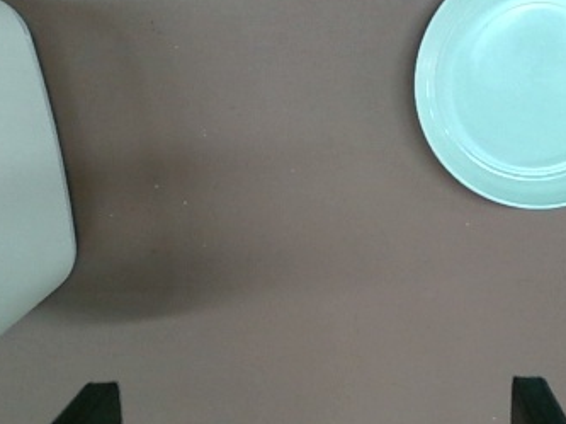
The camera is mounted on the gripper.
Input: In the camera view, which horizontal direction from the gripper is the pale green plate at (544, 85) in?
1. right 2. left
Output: 1
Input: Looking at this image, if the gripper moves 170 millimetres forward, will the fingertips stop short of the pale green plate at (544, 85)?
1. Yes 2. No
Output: 1
